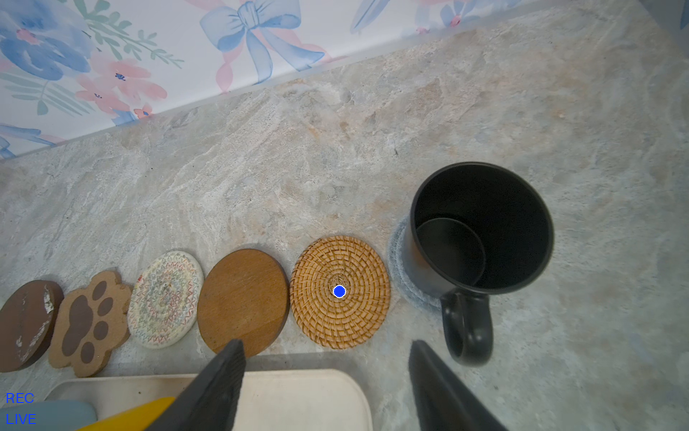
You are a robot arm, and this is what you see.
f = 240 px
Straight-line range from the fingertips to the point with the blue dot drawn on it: sixteen centimetres.
